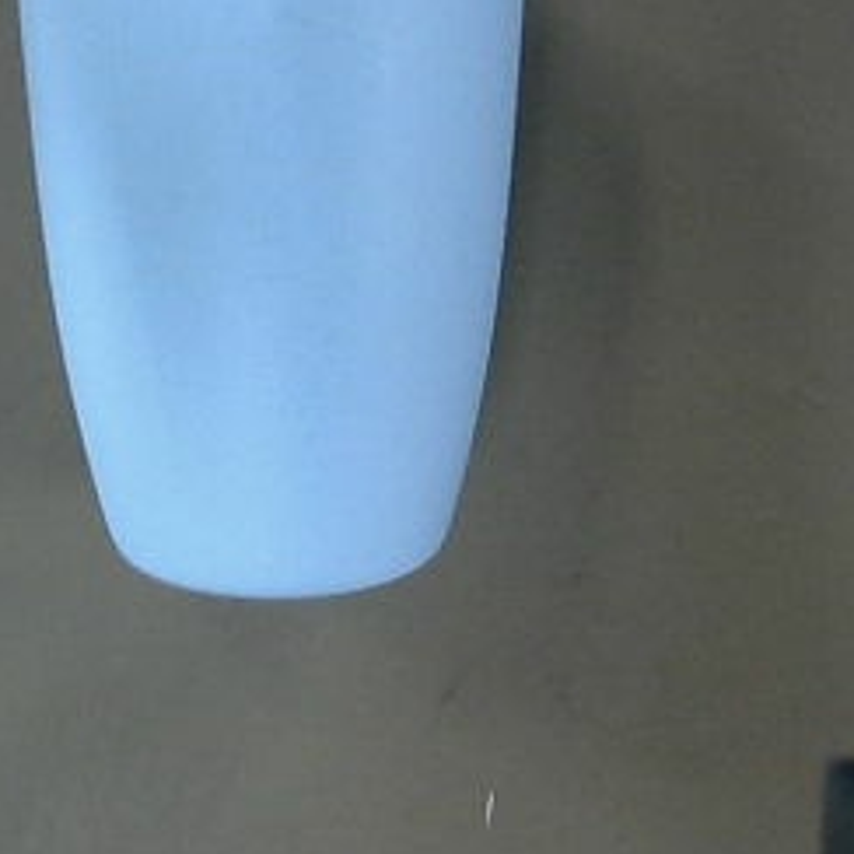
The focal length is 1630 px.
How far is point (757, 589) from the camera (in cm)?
29.9
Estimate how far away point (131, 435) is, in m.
0.23
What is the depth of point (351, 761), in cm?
28.9
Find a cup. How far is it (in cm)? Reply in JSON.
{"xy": [271, 29], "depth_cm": 21.4}
